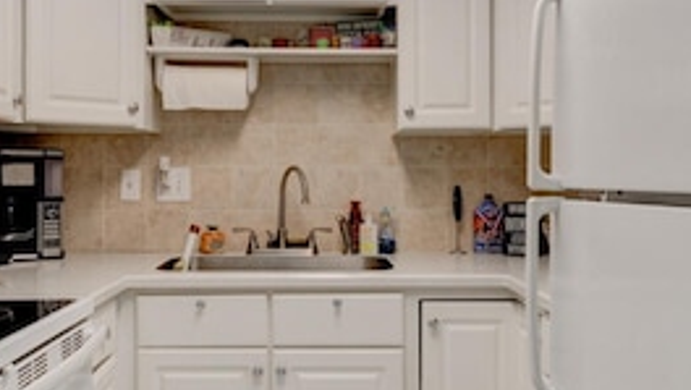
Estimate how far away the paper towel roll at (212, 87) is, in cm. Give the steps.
Edges: (157, 85), (254, 87)
True span ≈ 34.0 cm
Span in the image = √((254 - 157)² + (87 - 85)²) = 97 px
Focal length ≈ 790 px
Distance from the camera = focal length × true span / span in the image = 790 × 34.0 / 97 = 276.9 cm
